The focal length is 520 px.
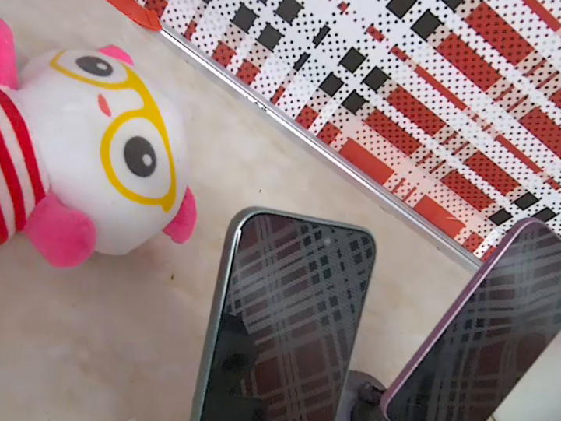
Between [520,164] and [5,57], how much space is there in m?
0.511

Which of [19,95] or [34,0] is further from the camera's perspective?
[34,0]

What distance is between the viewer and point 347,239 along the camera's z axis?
0.222m

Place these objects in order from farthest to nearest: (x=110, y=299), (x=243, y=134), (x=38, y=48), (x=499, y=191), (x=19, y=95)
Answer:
(x=499, y=191)
(x=243, y=134)
(x=38, y=48)
(x=110, y=299)
(x=19, y=95)

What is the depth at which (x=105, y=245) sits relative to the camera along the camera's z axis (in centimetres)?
30.7

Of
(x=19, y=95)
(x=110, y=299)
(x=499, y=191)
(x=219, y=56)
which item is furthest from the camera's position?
(x=499, y=191)

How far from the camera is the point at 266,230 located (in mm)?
201

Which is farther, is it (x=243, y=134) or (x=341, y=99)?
(x=341, y=99)

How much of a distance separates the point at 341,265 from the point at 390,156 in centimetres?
41.6

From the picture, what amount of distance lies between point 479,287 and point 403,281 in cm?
20.0

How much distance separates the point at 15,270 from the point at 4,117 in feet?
0.283

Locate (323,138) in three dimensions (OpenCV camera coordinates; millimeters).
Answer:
(47, -72, 615)

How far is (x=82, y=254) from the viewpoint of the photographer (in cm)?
27.7

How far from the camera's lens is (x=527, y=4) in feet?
1.607

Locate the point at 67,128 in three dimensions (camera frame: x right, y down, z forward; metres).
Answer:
(-0.116, -0.040, 0.284)

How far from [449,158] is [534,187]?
10.0 cm

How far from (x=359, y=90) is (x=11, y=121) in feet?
1.259

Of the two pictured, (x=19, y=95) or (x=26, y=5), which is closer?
(x=19, y=95)

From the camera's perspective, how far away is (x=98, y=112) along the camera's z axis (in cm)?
29.5

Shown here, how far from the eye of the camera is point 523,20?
0.499 metres

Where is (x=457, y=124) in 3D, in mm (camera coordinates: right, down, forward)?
(183, -80, 577)

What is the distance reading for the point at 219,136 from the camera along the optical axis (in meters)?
0.475

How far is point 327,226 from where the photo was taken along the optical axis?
8.46 inches
